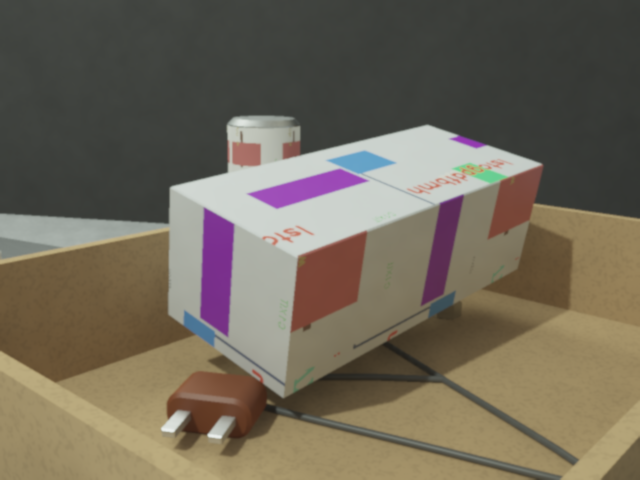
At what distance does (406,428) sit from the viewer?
34.5 cm

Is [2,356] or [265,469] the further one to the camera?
[265,469]

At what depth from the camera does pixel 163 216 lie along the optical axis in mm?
946

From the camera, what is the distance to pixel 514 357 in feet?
1.41

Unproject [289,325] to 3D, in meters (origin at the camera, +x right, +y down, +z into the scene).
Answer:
(-0.014, 0.039, 0.322)

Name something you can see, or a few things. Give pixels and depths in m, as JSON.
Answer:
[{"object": "charger", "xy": [215, 406], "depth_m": 0.330}]

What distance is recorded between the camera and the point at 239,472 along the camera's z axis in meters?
0.31

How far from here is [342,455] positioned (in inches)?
12.61

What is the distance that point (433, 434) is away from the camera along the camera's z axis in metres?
0.34

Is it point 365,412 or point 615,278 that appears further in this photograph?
point 615,278

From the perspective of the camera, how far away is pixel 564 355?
1.425 ft

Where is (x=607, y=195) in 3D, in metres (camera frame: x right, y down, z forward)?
(0.333, -0.051, 0.825)

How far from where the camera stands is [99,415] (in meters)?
0.20

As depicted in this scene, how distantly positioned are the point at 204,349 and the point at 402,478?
0.569ft

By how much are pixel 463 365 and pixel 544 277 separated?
14.1 centimetres

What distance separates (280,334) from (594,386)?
0.607ft

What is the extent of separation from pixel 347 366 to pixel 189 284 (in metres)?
0.11

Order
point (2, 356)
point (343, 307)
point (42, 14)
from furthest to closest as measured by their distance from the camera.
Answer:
point (42, 14), point (343, 307), point (2, 356)
